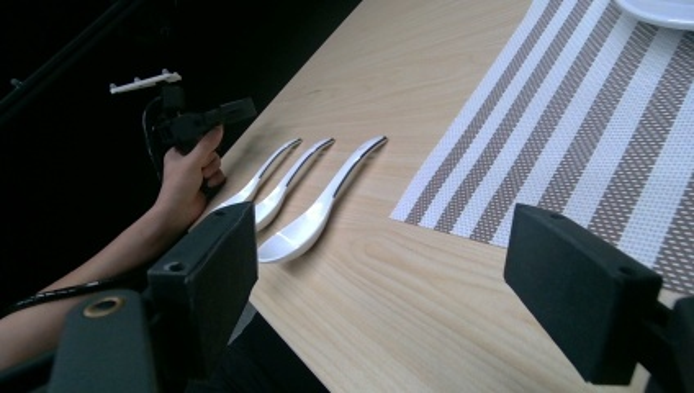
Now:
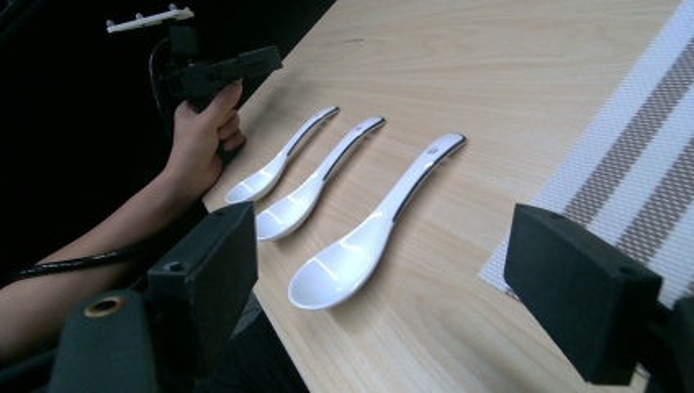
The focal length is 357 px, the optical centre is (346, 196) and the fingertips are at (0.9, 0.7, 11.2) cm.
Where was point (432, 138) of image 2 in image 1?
[363, 142]
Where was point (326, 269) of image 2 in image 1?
[285, 238]
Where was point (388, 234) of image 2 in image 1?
[331, 207]
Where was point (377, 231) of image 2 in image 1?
[322, 207]
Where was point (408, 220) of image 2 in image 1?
[346, 198]
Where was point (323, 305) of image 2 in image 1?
[280, 256]
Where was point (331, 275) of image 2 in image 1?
[289, 241]
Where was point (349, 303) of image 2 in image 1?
[302, 259]
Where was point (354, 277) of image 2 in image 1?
[305, 238]
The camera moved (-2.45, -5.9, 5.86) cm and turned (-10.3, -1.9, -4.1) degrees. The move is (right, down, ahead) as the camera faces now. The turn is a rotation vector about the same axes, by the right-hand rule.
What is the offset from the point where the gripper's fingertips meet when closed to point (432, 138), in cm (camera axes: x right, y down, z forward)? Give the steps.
Match in image 1: (363, 142)
Lens distortion: small
With the camera's turn undone = (363, 142) rotated by (10.3, 1.9, 4.1) degrees = (382, 75)
Parallax in y = 75 − 138 = -63 px
Pixels from centre = 75 − 196 = -121 px
Depth = (focal length × move down − pixels from centre × move ahead) / parallax = (357 × (-5.9) − (-121) × 5.86) / (-63) = (-2106.3 − (-709.06)) / (-63) = -1397.24 / (-63) = 22.2 cm
Right of the camera = (x − centre x) × depth / focal length = (432 − 346) × 22.2 / 357 = 5.3 cm
Down from the camera = (y − centre y) × depth / focal length = (138 − 196) × 22.2 / 357 = -3.6 cm
From the fingertips = (right, down, depth) − fingertips = (5.3, -3.6, 22.2) − (0.9, 0.7, 11.2) = (4.4, -4.3, 11.0) cm
Would closing now pinch that exact spot? no
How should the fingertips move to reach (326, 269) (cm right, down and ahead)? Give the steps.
Match in image 1: (285, 238)
Lens distortion: small
With the camera's turn undone = (285, 238) rotated by (10.3, 1.9, 4.1) degrees = (297, 170)
Parallax in y = 170 − 269 = -99 px
Pixels from centre = 170 − 196 = -26 px
Depth = (focal length × move down − pixels from centre × move ahead) / parallax = (357 × (-5.9) − (-26) × 5.86) / (-99) = (-2106.3 − (-152.36)) / (-99) = -1953.94 / (-99) = 19.7 cm
Right of the camera = (x − centre x) × depth / focal length = (326 − 346) × 19.7 / 357 = -1.1 cm
Down from the camera = (y − centre y) × depth / focal length = (269 − 196) × 19.7 / 357 = 4.0 cm
From the fingertips = (right, down, depth) − fingertips = (-1.1, 4.0, 19.7) − (0.9, 0.7, 11.2) = (-2.0, 3.3, 8.5) cm
Would closing now pinch that exact spot? no
